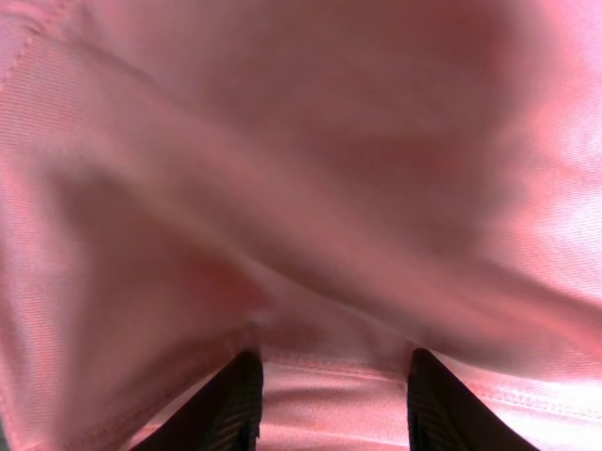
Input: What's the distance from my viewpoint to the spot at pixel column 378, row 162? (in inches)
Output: 3.4in
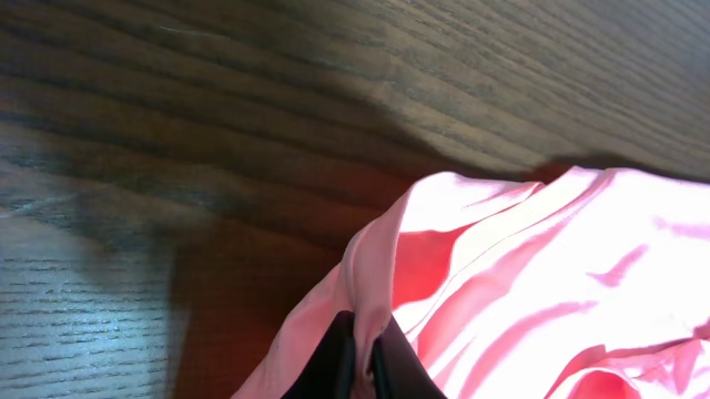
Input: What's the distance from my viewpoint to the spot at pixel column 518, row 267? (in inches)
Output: 7.4in
